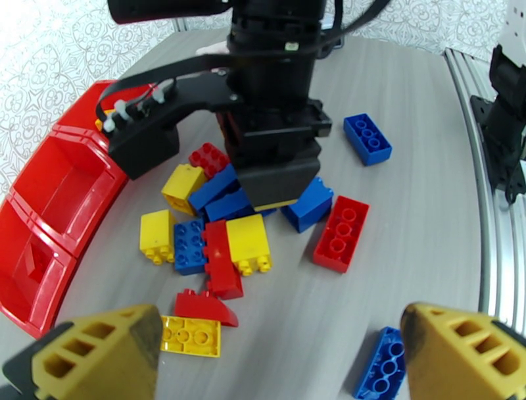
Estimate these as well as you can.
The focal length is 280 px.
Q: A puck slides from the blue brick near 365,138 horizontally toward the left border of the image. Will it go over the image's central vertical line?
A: yes
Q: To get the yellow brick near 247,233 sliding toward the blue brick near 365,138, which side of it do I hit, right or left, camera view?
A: left
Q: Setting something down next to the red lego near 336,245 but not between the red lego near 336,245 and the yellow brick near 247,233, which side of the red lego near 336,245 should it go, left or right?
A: right
